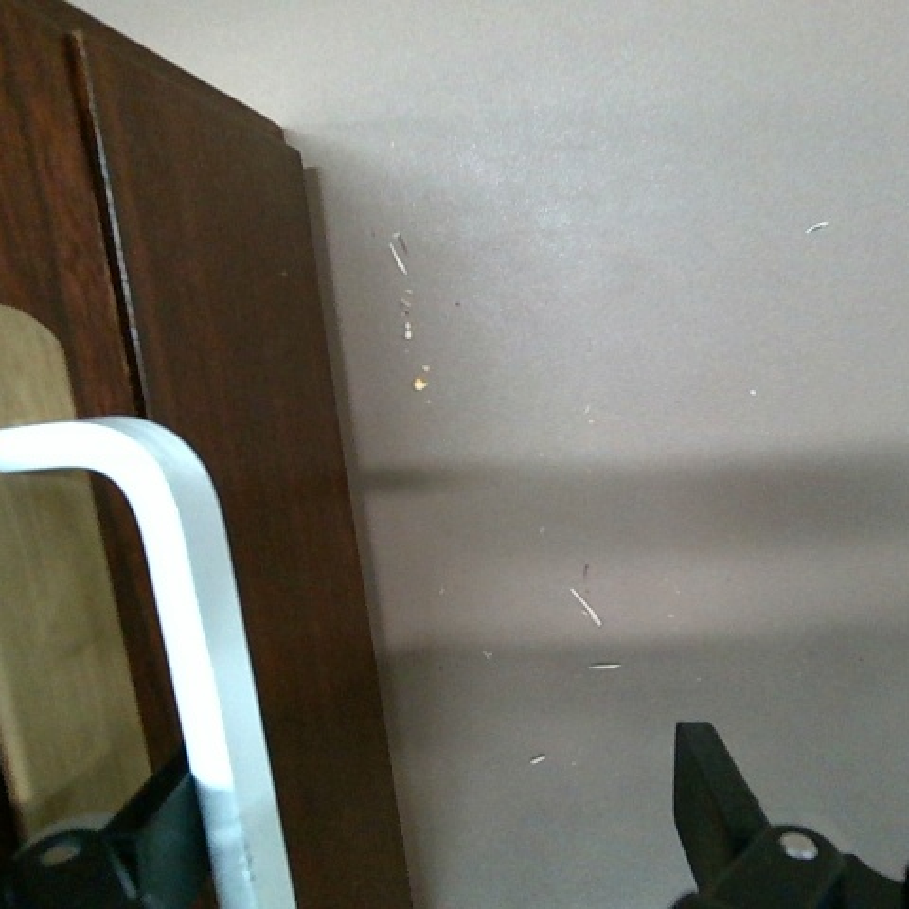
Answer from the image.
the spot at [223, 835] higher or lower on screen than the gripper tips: lower
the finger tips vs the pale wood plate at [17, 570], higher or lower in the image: lower
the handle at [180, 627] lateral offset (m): 0.042 to the left
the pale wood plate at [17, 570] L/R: left
